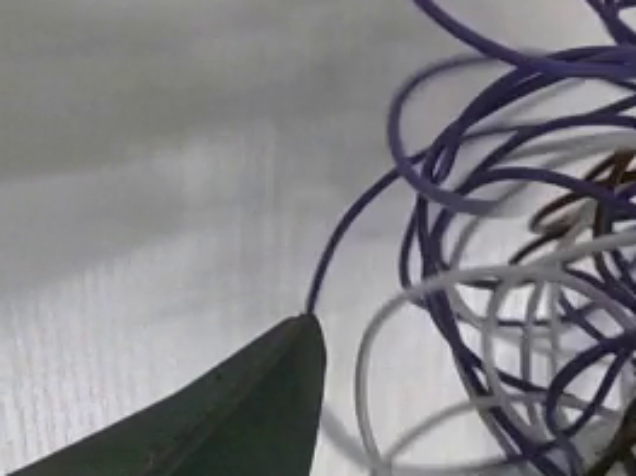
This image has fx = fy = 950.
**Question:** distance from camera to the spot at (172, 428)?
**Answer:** roughly 10.1 centimeters

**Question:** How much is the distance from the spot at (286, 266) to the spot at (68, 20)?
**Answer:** roughly 6.2 centimeters

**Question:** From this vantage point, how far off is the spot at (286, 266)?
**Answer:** roughly 18.5 centimeters

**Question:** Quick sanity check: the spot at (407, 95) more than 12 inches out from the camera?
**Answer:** nope

